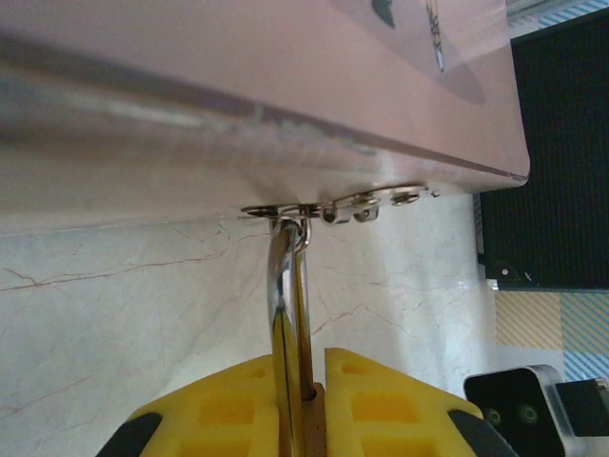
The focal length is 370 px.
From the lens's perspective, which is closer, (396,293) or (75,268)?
(75,268)

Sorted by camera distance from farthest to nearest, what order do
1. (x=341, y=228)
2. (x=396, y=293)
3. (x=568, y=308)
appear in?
(x=568, y=308)
(x=396, y=293)
(x=341, y=228)

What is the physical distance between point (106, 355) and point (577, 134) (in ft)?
1.565

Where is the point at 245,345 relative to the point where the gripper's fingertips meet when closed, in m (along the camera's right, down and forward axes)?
(-0.022, 0.010, 0.054)

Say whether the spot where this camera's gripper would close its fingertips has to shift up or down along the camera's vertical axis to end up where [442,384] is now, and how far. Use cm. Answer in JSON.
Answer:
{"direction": "down", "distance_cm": 10.2}

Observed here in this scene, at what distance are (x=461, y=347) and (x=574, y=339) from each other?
271 mm

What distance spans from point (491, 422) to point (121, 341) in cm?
18.1

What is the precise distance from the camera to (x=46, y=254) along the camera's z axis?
0.094 meters

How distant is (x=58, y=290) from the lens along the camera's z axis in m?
0.096

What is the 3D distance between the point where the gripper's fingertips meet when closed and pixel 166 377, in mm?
52

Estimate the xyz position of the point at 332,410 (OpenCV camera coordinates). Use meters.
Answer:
(0.006, 0.032, 0.065)

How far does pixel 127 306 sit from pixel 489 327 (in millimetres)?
501

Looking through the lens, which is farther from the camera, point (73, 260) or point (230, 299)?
point (230, 299)

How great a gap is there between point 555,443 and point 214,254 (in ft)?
0.560

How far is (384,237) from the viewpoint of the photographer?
0.832ft

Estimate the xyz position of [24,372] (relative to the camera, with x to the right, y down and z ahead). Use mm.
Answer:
(-66, 34, 89)

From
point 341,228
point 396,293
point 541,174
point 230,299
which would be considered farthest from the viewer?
point 541,174

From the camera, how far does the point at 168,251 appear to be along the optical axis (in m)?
0.122

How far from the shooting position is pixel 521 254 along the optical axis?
42.8cm

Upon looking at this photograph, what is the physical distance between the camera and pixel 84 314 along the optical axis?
0.100m

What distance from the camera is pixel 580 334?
1.719 feet

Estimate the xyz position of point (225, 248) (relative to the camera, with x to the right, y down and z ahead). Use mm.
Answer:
(-28, 7, 141)

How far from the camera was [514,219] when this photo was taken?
17.07 inches

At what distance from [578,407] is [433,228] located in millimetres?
187

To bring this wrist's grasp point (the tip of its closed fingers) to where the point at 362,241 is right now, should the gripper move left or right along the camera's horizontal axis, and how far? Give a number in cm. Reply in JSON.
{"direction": "right", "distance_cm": 3.7}

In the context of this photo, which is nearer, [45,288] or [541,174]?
[45,288]

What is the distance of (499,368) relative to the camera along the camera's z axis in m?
0.580
